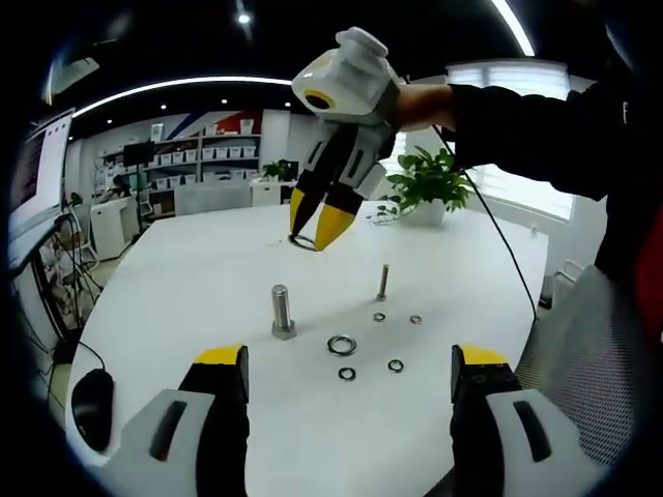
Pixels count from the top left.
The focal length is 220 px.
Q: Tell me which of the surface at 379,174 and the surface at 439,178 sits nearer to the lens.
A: The surface at 379,174
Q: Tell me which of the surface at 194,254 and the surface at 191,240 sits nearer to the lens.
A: The surface at 194,254
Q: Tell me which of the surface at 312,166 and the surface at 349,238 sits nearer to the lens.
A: The surface at 312,166
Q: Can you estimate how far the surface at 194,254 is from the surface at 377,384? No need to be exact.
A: Approx. 511 millimeters
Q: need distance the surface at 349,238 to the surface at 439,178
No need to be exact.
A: Approx. 508 millimeters
